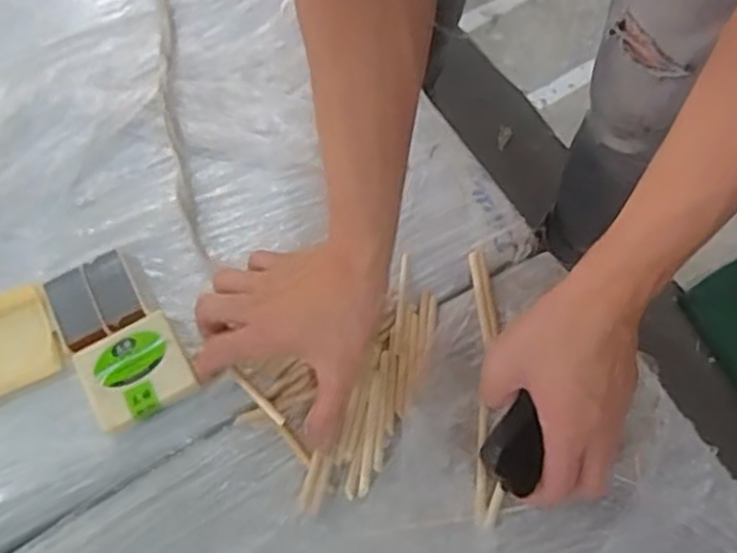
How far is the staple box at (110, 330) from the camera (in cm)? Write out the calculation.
Endpoints: (84, 262), (154, 414)
Real span ≈ 12.9 cm
Span in pixels = √((154 − 84)² + (414 − 262)²) = 167 px
Focal length ≈ 730 px
Depth = focal length × real span / span in pixels = 730 × 12.9 / 167 = 56.4 cm
